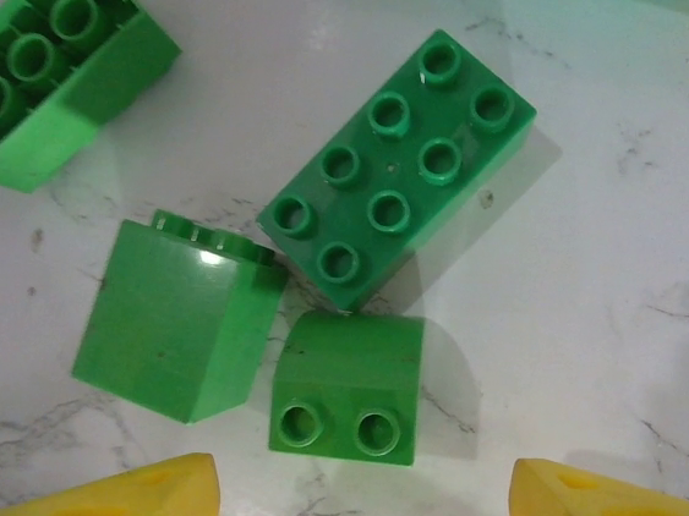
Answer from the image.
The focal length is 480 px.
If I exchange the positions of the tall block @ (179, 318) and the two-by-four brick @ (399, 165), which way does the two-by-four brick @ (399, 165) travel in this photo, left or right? left
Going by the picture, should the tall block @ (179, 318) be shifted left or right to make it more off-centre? left
